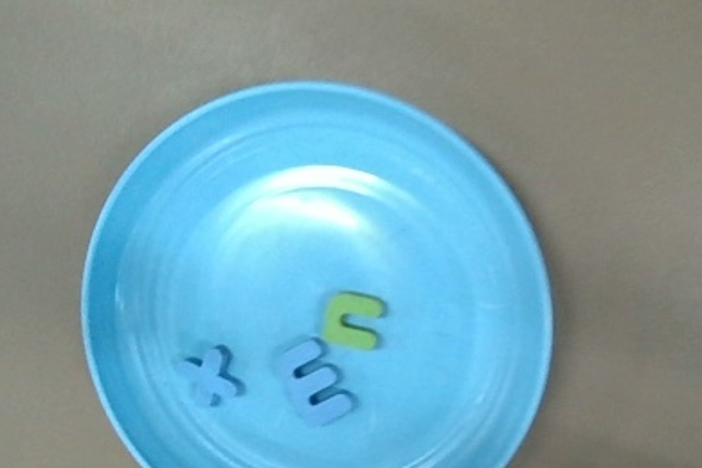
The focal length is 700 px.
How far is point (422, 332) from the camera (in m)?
0.308
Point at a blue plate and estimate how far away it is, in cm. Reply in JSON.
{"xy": [319, 310], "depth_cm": 31.2}
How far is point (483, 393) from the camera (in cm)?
30.3
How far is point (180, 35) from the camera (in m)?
0.299
